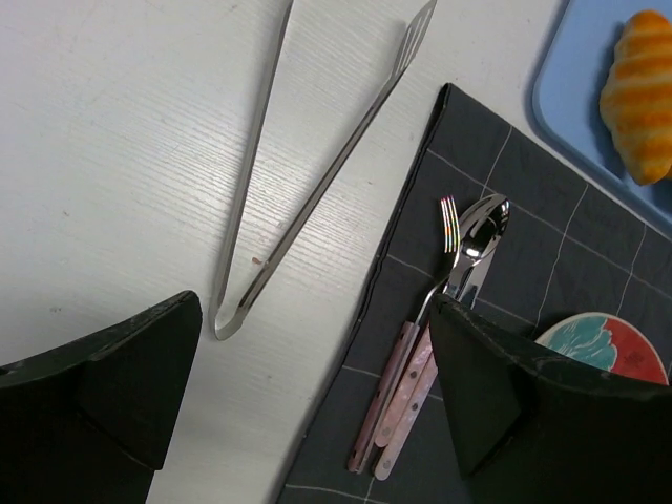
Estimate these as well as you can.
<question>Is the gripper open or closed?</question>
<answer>The gripper is open.</answer>
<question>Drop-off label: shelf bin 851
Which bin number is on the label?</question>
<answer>Bin 851</answer>
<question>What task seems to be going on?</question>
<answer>The gripper seems to be handling or arranging items on a table.</answer>
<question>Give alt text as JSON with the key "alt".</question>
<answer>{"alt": "Wrist-camera view of a white table with metal tongs, pink-handled cutlery on a dark cloth, and a bread roll on a blue tray."}</answer>
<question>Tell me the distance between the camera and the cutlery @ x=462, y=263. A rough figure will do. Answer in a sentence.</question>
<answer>I'd estimate 32 cm.</answer>
